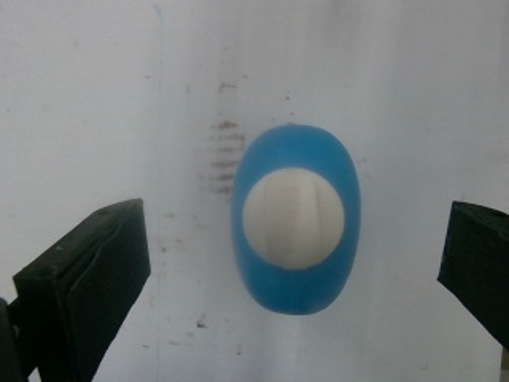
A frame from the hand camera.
distance camera the round white cap
[meters] Reply in plain English.
Along the camera's viewing axis, the round white cap is 0.104 m out.
Edge to edge, how wide is the round white cap in meters? Reply in plain English.
Width-wise, the round white cap comes in at 0.031 m.
